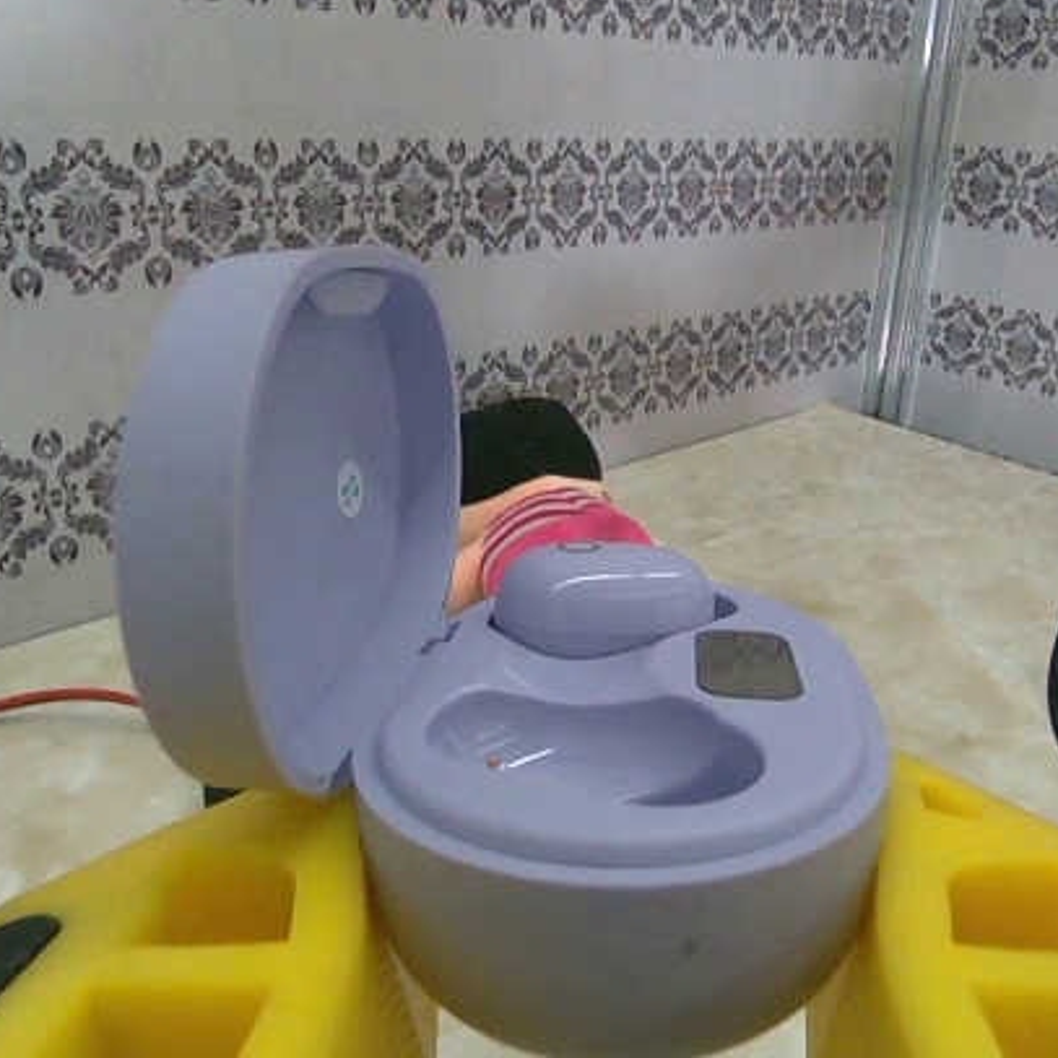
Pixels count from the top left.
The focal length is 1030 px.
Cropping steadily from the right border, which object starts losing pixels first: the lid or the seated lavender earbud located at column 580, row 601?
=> The seated lavender earbud.
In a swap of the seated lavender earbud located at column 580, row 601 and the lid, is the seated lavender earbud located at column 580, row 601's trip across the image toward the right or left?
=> Left.
